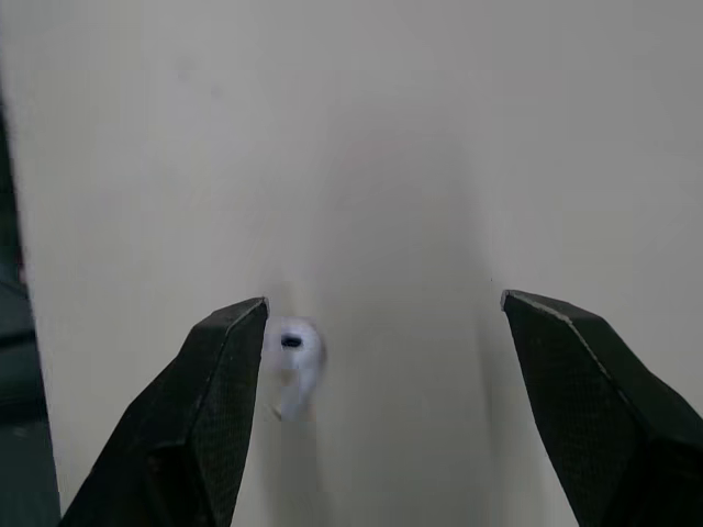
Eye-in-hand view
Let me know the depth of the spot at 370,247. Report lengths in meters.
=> Depth: 0.131 meters.
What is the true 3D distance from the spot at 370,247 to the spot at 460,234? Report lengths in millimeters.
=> About 29 millimeters.
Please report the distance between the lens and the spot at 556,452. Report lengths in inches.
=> About 3.1 inches.
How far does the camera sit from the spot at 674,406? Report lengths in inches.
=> Its depth is about 2.4 inches.
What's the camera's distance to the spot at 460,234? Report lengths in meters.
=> 0.134 meters, roughly.
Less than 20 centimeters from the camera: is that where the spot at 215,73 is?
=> Yes
